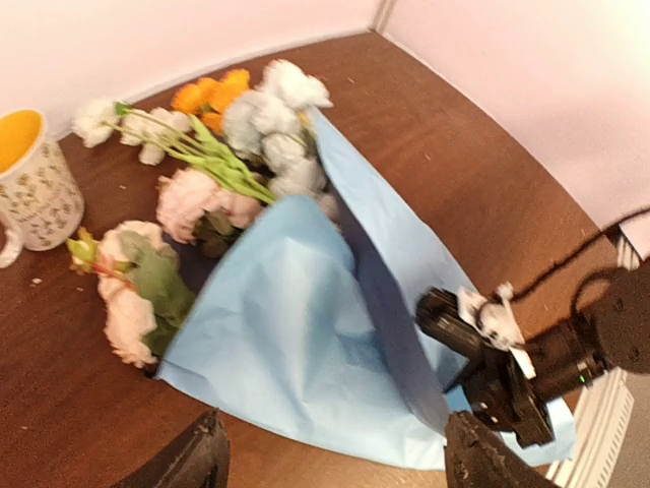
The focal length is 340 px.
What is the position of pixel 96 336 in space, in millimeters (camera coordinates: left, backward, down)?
(211, -249, 73)

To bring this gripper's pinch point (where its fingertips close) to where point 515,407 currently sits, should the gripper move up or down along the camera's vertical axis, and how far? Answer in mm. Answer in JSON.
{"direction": "down", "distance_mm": 49}

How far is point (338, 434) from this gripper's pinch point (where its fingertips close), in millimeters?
175

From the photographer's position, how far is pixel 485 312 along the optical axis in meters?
0.203

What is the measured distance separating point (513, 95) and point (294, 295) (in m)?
0.639

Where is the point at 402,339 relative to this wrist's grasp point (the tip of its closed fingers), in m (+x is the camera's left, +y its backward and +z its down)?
(-0.047, -0.135, 0.005)

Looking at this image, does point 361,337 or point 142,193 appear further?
point 142,193

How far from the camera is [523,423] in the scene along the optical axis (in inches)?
7.71

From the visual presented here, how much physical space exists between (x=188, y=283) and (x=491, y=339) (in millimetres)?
253

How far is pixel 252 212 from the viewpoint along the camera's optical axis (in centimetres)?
28.8

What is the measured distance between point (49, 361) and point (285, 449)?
0.228 m

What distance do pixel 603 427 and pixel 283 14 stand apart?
82.4 centimetres

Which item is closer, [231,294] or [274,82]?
[231,294]

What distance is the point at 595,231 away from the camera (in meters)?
0.527

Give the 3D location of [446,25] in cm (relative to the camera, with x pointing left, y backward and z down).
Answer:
(-24.2, -59.3, -48.9)

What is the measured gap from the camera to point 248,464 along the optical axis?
23.8 centimetres

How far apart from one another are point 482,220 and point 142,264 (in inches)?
16.16

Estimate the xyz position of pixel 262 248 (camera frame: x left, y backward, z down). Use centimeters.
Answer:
(4.5, -21.3, -0.4)

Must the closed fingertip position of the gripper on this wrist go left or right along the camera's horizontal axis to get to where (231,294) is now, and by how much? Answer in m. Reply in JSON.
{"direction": "left", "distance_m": 0.068}

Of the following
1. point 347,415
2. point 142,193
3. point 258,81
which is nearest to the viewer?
point 347,415

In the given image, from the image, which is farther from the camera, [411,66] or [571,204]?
[411,66]

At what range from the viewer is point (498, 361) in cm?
21.5

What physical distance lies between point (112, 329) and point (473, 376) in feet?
0.893

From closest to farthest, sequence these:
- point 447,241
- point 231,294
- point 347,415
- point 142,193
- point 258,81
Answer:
point 231,294, point 347,415, point 142,193, point 447,241, point 258,81

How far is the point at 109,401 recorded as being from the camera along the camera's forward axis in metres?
0.228

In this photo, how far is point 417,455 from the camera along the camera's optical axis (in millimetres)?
261

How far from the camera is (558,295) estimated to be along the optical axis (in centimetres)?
41.5
